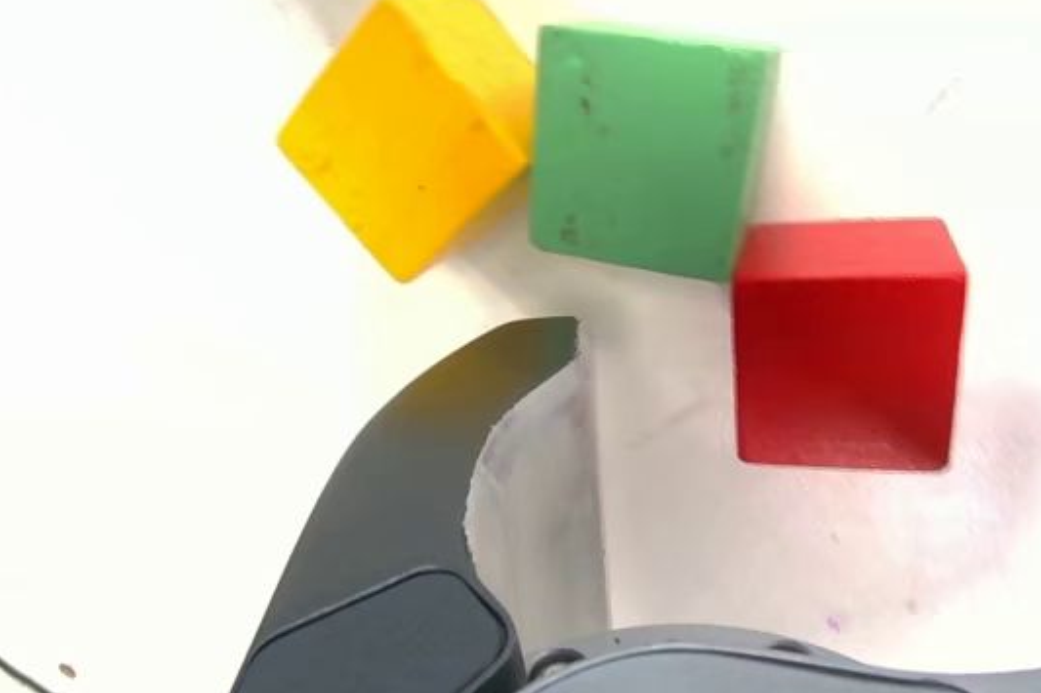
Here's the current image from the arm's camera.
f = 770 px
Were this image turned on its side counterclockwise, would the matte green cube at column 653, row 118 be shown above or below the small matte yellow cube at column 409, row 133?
above
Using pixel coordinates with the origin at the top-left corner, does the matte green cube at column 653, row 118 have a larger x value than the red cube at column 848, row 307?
no
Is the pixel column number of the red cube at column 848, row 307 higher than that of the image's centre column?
yes
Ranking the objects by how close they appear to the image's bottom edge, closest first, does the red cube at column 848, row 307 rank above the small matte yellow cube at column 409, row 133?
yes
